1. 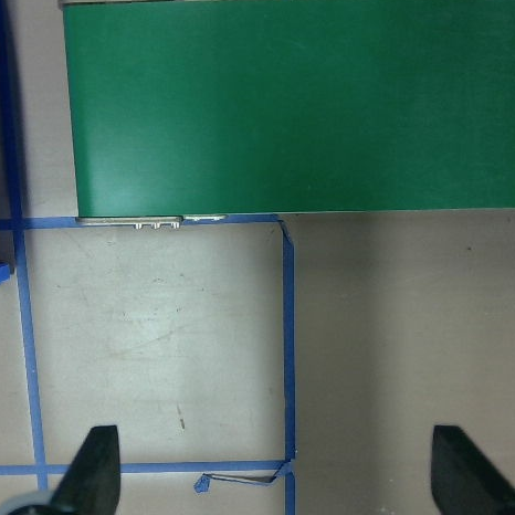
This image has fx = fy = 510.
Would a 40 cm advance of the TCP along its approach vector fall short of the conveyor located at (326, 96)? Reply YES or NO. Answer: NO
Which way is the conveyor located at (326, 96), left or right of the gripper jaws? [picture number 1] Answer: right
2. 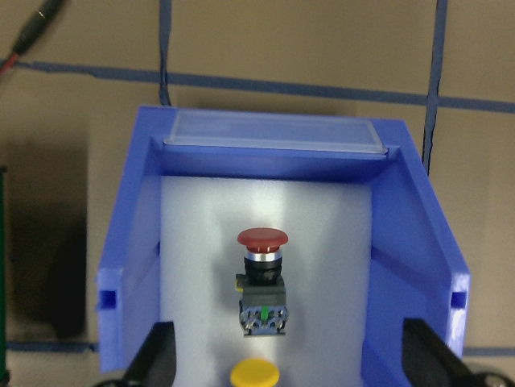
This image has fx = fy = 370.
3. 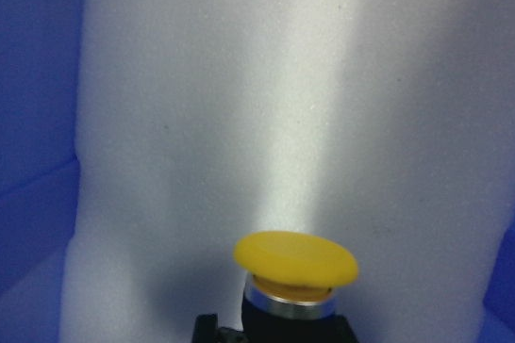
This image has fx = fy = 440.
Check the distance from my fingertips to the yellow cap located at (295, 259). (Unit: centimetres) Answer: about 3.3 cm
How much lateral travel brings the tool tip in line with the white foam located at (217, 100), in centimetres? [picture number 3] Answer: left: 2.0 cm
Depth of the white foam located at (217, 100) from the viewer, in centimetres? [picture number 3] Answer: about 16.5 cm
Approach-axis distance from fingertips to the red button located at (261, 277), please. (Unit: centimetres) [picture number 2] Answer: about 11.4 cm
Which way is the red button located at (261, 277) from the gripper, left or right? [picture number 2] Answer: left
